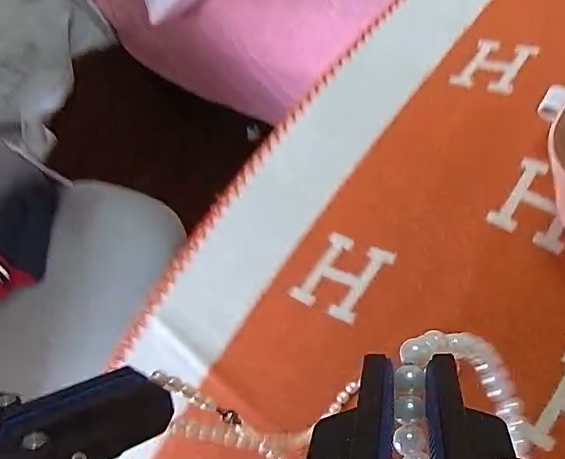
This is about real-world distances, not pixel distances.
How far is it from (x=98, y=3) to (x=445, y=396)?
1.303 meters

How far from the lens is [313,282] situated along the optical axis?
11.65 inches

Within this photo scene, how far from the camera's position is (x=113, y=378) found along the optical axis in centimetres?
15.6

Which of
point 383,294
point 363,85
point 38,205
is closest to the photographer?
point 383,294

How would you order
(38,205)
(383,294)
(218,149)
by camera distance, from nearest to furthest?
(383,294) → (38,205) → (218,149)

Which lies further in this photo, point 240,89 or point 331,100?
point 240,89

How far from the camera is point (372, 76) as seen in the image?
36.2 centimetres

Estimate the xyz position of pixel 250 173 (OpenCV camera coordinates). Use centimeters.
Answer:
(-2.3, -3.9, 36.8)

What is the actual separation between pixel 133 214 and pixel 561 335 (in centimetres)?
63.5

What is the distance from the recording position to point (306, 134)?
0.361 m

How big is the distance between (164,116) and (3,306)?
75.0 centimetres

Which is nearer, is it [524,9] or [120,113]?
[524,9]

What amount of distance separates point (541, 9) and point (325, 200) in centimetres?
21.0

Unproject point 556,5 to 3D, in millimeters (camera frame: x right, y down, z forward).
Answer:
(189, -166, 320)

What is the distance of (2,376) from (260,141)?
90.8 centimetres

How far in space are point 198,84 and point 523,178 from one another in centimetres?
90.3

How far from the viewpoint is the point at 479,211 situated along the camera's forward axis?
267mm

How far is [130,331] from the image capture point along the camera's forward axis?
0.348 meters

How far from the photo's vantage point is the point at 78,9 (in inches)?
45.89

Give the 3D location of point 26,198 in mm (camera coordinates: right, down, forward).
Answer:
(-450, -53, 842)

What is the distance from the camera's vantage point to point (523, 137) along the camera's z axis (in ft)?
0.906

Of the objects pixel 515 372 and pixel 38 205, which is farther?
pixel 38 205

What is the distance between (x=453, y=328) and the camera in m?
0.242
